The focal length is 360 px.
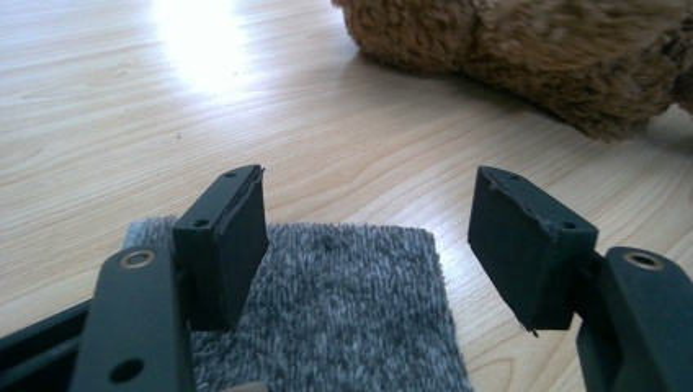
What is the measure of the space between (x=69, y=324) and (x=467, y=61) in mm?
282

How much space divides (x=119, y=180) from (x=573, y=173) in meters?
0.28

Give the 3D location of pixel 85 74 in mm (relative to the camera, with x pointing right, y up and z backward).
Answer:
(-197, 92, -266)

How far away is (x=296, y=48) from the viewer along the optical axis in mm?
310

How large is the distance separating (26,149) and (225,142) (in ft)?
0.38

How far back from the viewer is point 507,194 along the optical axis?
89 mm

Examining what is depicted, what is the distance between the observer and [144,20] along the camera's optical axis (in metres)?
0.32

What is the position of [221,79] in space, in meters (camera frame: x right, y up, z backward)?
(-0.096, 0.090, -0.272)

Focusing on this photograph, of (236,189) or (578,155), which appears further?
(578,155)

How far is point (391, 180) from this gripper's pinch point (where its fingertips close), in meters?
0.11

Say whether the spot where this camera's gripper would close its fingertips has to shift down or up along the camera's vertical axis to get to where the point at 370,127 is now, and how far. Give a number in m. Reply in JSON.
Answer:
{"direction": "up", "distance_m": 0.043}

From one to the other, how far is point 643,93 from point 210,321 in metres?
0.28

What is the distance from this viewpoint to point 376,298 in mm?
148

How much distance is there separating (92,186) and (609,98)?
0.32 meters

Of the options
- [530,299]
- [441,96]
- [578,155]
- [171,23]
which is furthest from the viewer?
[171,23]

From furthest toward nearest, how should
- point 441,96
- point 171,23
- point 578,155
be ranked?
point 171,23 → point 441,96 → point 578,155

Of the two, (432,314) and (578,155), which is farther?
(578,155)

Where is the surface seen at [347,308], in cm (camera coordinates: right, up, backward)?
(0.0, -4.6, -14.6)

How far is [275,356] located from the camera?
13.2 centimetres

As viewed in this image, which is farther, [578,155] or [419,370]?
[578,155]

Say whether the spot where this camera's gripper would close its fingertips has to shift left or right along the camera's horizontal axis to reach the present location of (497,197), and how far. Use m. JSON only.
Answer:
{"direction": "right", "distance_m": 0.035}

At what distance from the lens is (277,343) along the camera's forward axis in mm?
134

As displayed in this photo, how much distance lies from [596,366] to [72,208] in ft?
0.76

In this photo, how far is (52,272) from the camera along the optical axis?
0.540 feet

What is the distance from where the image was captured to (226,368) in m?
0.13

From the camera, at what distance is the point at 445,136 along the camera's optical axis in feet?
0.81

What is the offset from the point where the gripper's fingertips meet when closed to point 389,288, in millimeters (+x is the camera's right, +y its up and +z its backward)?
(14, -44, -42)
